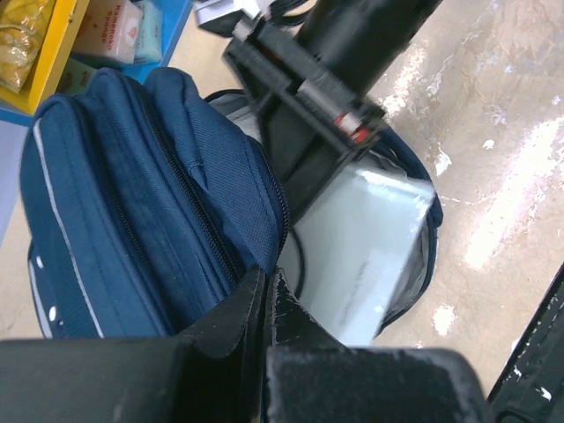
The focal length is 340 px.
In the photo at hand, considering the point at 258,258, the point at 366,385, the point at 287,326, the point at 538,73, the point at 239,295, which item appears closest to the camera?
the point at 366,385

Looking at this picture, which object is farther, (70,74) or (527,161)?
(70,74)

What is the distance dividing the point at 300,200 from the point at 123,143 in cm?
10.7

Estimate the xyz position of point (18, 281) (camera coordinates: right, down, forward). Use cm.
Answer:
(-43.8, 10.9, 55.2)

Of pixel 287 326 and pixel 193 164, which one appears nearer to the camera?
pixel 287 326

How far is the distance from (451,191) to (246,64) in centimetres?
26.2

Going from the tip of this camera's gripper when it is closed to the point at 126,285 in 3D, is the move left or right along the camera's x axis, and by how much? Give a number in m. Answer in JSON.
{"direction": "left", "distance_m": 0.062}

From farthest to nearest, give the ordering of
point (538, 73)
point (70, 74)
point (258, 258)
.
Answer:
1. point (70, 74)
2. point (538, 73)
3. point (258, 258)

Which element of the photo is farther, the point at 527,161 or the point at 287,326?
the point at 527,161

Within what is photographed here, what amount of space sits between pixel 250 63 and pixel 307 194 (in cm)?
8.5

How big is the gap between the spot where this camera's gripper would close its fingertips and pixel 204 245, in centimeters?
3.1

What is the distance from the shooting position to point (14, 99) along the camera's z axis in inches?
13.53

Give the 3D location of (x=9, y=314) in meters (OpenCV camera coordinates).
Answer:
(-0.457, 0.164, 0.558)

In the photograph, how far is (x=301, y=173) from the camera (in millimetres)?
219

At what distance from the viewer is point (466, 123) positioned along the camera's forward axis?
356mm

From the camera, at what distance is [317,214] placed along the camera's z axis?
23.1 cm

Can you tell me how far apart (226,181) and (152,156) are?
1.53 inches

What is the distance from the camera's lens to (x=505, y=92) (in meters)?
0.35

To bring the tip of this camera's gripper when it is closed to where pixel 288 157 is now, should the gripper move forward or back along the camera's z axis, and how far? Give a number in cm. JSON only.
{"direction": "forward", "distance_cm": 6.9}

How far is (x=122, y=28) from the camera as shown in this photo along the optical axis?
16.10 inches

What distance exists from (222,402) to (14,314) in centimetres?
67.5

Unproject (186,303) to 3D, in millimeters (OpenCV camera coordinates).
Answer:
(-45, 39, 151)

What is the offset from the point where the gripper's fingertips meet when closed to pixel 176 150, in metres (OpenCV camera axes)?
(-0.045, -0.055, 0.016)

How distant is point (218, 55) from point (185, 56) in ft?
0.16

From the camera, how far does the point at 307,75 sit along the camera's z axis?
186 millimetres

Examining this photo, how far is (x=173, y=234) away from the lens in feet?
0.51

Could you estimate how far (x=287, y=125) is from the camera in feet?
0.69
